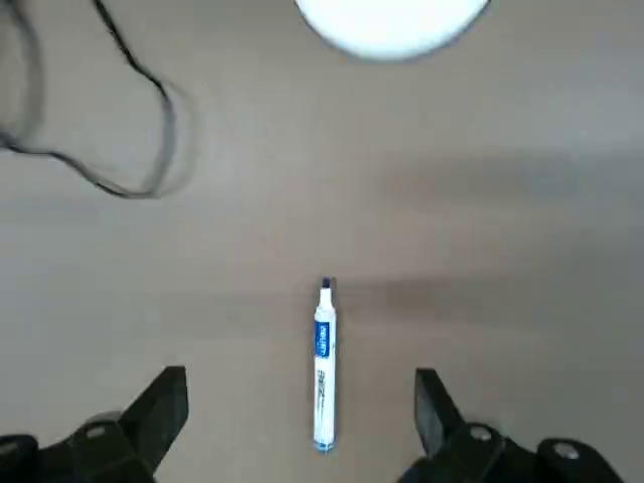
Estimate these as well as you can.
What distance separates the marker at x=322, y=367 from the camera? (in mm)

298 millimeters

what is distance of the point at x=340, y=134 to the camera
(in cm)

27.8 centimeters

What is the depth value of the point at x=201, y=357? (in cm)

32.7 centimeters

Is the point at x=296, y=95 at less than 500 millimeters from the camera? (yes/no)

yes

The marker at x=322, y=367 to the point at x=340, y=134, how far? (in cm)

17.4 centimeters

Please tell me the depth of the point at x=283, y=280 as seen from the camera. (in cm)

30.5 centimeters

